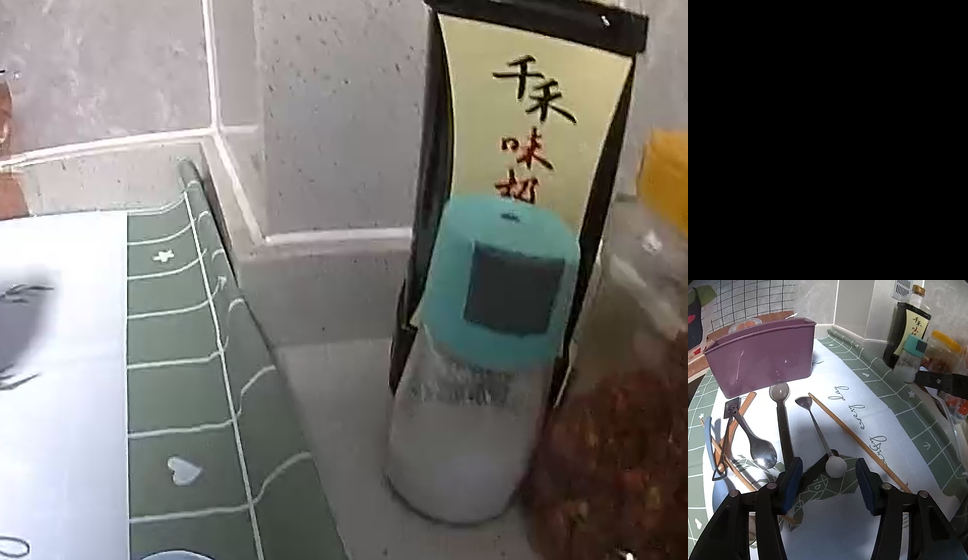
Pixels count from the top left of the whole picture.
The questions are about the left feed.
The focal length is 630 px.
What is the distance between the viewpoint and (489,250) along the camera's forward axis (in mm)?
188

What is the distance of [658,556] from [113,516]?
8.24 inches

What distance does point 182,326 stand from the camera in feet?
1.091

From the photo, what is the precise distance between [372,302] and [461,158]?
4.66 inches

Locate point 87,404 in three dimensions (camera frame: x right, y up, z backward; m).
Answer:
(-0.121, -0.057, -0.274)

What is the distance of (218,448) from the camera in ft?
0.845

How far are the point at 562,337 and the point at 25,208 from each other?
403mm

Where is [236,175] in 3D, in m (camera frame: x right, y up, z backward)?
(-0.064, 0.067, -0.389)

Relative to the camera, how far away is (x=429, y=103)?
0.780 feet

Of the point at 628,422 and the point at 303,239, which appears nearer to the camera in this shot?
the point at 628,422

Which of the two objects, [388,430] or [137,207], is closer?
[388,430]

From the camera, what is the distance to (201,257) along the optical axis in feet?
1.265

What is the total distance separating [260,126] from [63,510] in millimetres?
193

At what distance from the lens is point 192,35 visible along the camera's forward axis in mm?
436

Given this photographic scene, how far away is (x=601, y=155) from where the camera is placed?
221 mm

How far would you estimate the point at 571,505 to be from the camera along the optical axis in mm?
218

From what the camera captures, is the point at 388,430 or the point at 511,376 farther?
the point at 388,430
